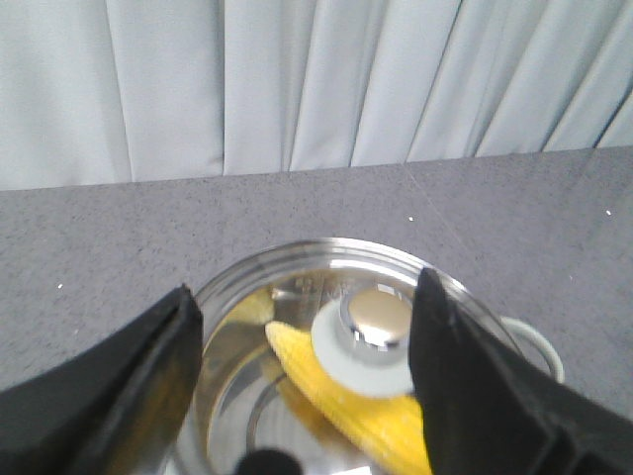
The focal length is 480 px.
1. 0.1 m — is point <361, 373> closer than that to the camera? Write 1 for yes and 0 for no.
0
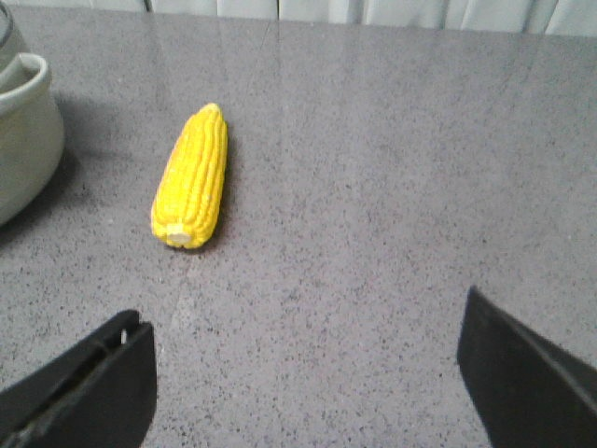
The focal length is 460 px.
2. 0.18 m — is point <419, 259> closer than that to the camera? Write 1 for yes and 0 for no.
0
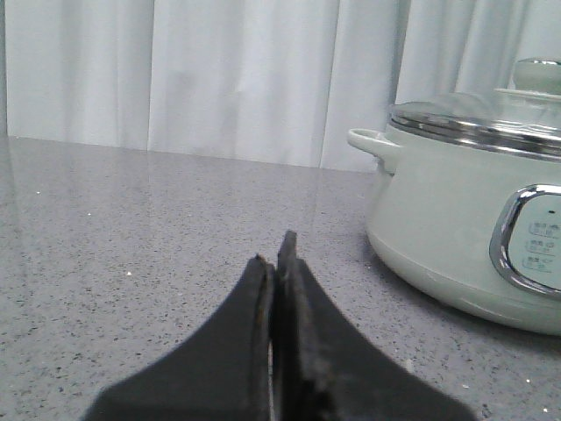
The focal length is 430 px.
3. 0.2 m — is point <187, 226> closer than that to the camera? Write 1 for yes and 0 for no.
0
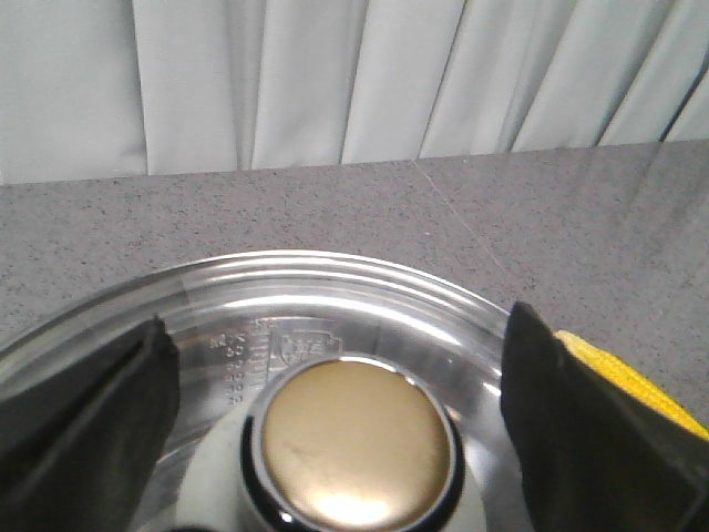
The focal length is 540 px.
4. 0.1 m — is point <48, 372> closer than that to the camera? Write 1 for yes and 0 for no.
0
